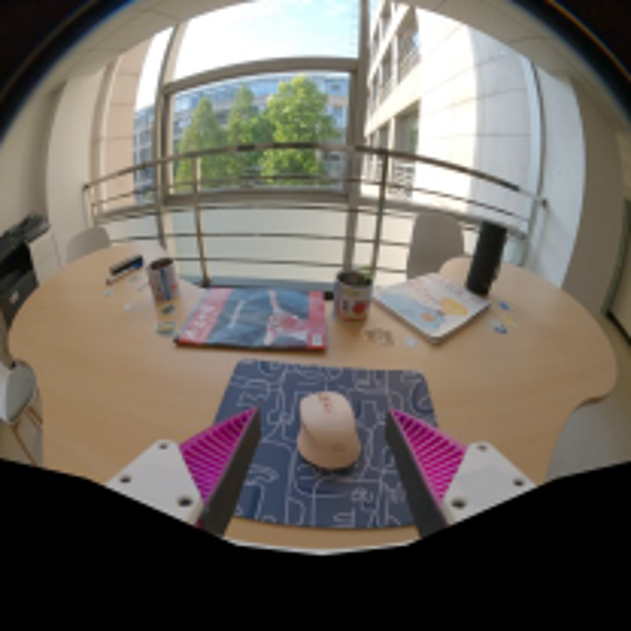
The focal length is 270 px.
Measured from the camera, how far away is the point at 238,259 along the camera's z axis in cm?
199.0

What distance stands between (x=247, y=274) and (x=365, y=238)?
0.99 m

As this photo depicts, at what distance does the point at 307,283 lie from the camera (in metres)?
2.10

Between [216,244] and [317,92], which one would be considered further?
[216,244]

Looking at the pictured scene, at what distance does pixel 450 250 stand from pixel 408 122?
3.863 ft

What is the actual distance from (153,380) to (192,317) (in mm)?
176

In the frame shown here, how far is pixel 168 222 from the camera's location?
1.92 m

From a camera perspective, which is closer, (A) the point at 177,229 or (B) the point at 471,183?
(B) the point at 471,183

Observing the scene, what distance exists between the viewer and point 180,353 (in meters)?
0.43

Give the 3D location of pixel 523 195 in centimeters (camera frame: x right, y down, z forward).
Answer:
(174.7, -101.5, 152.4)

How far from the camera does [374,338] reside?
19.09 inches

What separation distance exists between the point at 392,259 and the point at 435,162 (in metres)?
0.81

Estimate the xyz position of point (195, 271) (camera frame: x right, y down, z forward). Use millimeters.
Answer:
(-1043, -381, 2125)

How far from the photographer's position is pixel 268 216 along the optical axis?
6.012ft

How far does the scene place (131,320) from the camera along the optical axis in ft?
1.64

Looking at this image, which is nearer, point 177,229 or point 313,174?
point 313,174

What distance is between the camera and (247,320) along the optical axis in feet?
1.67

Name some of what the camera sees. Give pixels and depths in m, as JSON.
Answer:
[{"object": "dark cup", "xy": [353, 292], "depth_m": 0.482}, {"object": "can", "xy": [162, 280], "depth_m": 0.539}, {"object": "pale pink-white mouse", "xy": [332, 432], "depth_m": 0.274}, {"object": "wooden table", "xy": [104, 371], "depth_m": 0.363}, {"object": "dark blue patterned mouse mat", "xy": [323, 398], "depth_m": 0.318}, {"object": "open magazine", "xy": [256, 317], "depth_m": 0.516}]
